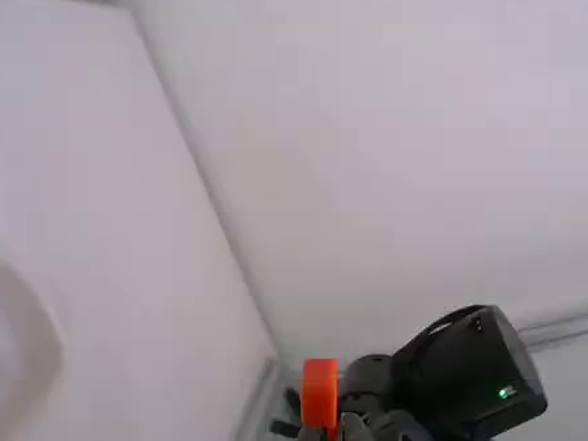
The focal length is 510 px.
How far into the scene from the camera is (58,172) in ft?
2.007

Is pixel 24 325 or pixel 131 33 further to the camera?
pixel 131 33

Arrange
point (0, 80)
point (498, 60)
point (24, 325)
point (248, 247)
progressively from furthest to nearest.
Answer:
point (248, 247) → point (498, 60) → point (0, 80) → point (24, 325)

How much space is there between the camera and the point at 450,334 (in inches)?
10.99

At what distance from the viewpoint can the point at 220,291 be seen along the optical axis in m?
0.898

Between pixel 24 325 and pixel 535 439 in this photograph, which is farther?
pixel 535 439

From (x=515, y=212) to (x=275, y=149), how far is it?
1.454 ft

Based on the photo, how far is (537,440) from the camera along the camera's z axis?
92.3 centimetres

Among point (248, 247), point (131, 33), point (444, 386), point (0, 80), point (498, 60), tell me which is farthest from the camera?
point (248, 247)

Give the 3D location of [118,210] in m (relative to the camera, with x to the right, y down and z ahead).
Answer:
(-0.233, -0.013, 0.698)

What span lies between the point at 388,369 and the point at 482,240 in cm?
66.7

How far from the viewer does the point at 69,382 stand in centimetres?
52.3

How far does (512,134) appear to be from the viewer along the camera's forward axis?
84.8cm

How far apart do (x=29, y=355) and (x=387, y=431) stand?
15.49 inches

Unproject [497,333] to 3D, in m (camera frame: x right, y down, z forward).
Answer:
(0.108, 0.060, 0.260)

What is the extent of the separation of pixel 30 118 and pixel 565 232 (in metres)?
0.836

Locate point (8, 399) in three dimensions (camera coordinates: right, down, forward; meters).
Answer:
(-0.245, 0.154, 0.443)

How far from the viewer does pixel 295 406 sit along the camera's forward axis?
3.141ft

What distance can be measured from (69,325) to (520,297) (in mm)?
764

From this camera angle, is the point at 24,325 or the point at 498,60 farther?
the point at 498,60

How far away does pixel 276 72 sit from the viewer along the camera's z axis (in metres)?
0.895

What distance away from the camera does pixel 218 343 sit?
83.8cm

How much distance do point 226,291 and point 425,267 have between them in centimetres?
37.0
